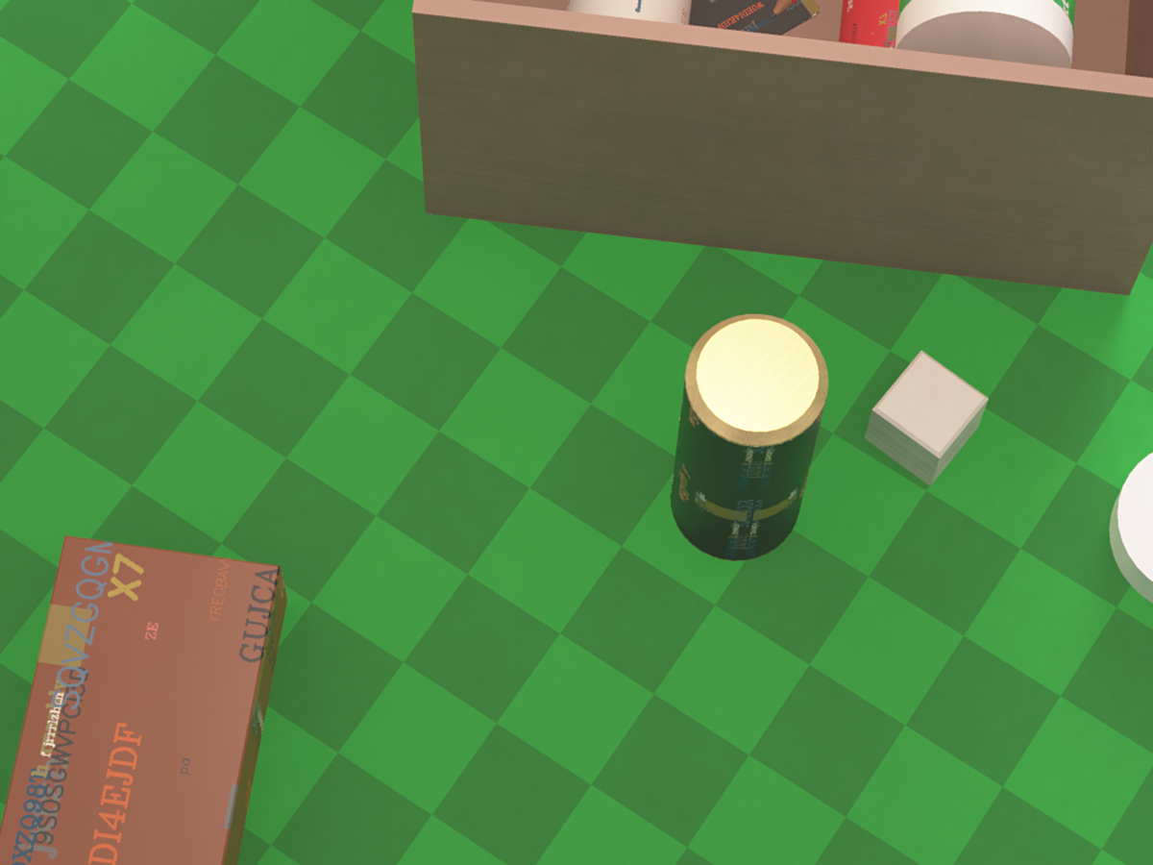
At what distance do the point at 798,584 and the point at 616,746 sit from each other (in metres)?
0.10

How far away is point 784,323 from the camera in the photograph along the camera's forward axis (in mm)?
1141

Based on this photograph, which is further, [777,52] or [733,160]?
[733,160]

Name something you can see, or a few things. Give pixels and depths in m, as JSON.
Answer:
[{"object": "can", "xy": [747, 435], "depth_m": 1.124}]

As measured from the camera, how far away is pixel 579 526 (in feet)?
4.10

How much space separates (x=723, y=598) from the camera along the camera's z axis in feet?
4.07

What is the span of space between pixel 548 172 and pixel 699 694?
0.22 metres

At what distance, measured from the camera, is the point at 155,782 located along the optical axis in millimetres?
1165

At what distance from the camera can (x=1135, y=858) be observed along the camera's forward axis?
1.20 metres

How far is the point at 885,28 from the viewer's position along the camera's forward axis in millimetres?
1259

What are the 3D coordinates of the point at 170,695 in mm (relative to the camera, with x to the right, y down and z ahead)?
(-156, 101, 1178)

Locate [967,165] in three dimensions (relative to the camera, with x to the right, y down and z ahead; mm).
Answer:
(154, -105, 1204)

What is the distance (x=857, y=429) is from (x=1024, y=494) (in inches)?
2.90

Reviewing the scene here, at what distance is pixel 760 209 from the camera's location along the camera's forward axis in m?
1.26

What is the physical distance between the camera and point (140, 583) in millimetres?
1195

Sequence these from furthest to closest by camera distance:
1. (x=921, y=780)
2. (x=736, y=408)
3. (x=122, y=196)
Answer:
(x=122, y=196) > (x=921, y=780) > (x=736, y=408)

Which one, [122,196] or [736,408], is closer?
[736,408]

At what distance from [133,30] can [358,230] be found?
139mm
